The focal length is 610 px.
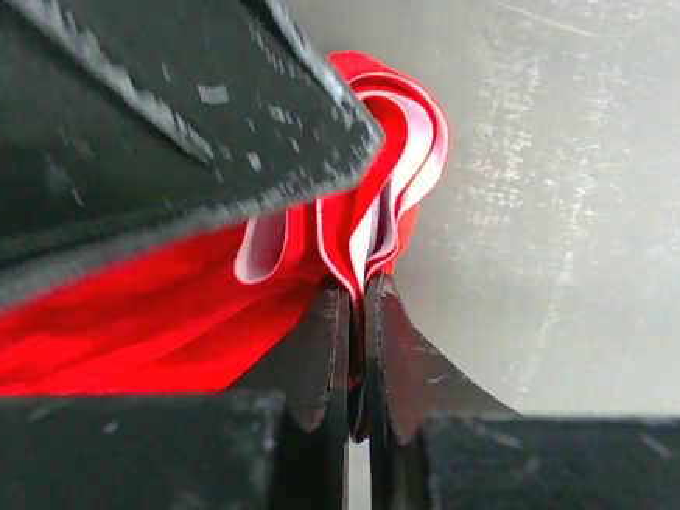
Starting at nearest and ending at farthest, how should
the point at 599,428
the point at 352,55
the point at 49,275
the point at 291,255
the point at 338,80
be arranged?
the point at 599,428
the point at 49,275
the point at 338,80
the point at 291,255
the point at 352,55

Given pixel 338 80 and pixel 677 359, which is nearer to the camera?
pixel 338 80

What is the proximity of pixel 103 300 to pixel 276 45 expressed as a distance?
0.343 feet

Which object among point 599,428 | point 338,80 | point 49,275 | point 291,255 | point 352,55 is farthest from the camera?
point 352,55

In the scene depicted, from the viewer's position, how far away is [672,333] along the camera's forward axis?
17.4cm

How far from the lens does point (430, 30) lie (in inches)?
6.24

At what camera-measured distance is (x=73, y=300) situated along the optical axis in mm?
165

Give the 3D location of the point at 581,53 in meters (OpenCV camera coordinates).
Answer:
(0.064, -0.054, 0.156)

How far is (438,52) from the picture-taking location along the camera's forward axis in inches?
6.29

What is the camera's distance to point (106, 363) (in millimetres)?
161

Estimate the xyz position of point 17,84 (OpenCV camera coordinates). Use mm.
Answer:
(-35, -19, 66)

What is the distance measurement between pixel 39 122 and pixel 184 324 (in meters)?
0.094

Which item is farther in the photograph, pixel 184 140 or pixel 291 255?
pixel 291 255

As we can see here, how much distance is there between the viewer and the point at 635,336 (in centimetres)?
17.5

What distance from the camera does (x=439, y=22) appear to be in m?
0.158

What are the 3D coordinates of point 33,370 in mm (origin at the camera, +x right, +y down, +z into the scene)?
(-81, 30, 164)

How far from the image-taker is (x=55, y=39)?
0.065 metres

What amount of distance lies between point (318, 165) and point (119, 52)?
3.6 cm

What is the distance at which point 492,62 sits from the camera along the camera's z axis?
0.522 ft

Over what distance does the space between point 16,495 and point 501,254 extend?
6.06 inches

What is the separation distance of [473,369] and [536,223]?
0.047m

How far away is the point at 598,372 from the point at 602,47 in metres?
0.093
